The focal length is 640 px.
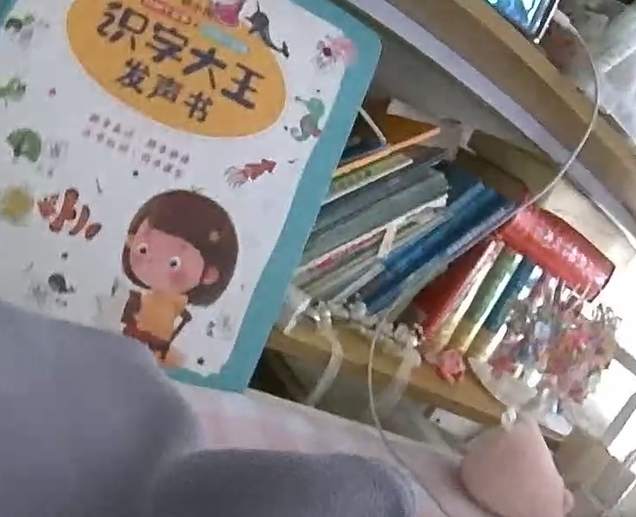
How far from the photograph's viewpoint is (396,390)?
1.751 ft

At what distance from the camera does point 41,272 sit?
1.138 feet

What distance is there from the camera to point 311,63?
0.429 meters

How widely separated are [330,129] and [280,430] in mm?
206

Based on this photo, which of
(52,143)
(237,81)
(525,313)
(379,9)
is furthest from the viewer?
(525,313)

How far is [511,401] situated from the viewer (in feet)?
2.247

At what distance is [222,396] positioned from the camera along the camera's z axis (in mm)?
390

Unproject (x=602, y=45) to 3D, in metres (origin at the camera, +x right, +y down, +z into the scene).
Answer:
(0.239, -0.185, 0.475)

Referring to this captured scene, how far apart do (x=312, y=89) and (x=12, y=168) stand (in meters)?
0.203

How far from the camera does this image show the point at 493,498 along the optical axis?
48.7cm

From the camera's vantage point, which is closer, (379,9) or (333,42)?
(333,42)

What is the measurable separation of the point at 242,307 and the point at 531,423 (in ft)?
0.882

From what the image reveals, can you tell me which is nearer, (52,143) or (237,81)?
(52,143)

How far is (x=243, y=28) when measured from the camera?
404 millimetres

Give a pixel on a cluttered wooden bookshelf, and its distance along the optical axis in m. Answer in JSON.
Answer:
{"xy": [480, 33], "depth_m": 0.467}

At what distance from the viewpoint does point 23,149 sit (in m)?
0.340

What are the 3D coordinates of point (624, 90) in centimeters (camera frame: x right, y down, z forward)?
(26.5, -15.4, 49.4)

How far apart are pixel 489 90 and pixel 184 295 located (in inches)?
14.77
